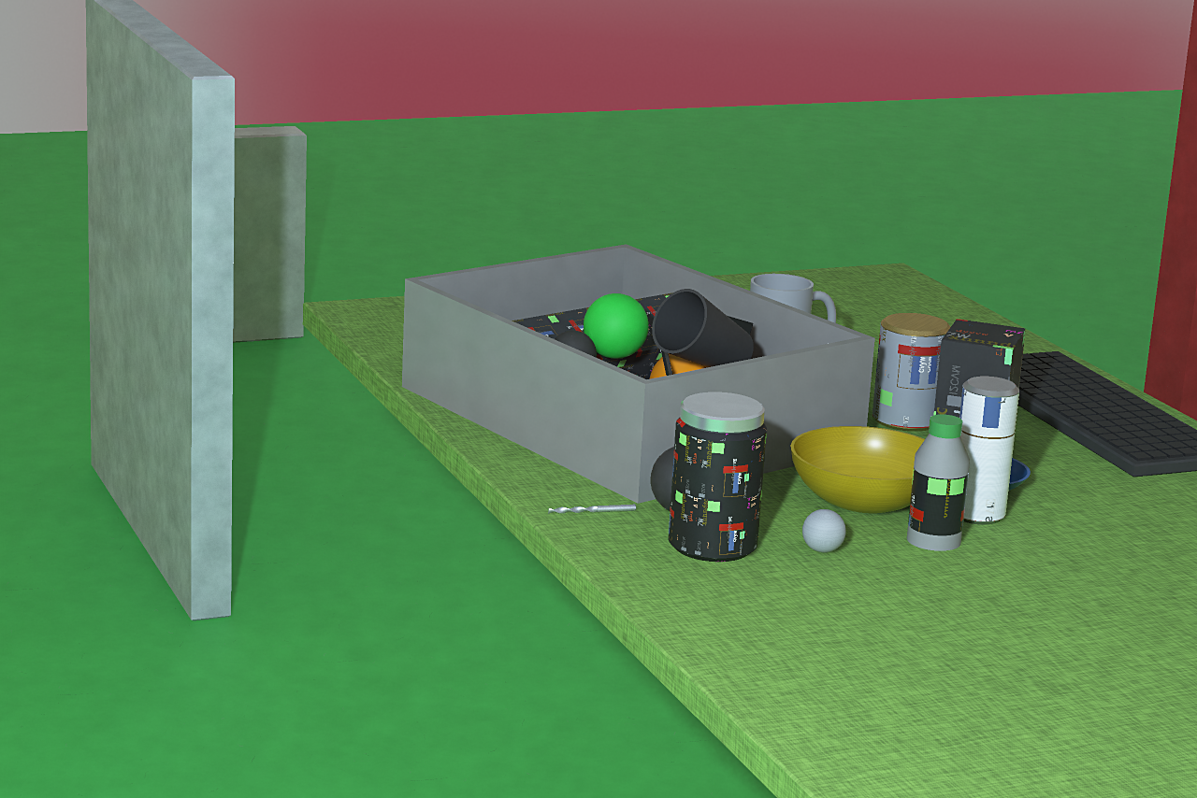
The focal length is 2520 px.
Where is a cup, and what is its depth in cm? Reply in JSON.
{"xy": [699, 331], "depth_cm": 256.2}
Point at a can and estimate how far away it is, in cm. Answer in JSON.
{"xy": [907, 370], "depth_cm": 261.6}
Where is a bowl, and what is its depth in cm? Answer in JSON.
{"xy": [858, 459], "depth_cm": 248.6}
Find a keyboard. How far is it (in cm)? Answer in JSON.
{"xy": [1105, 417], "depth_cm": 266.5}
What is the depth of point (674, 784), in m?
3.364
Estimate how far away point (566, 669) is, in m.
3.691
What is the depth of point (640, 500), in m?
2.398
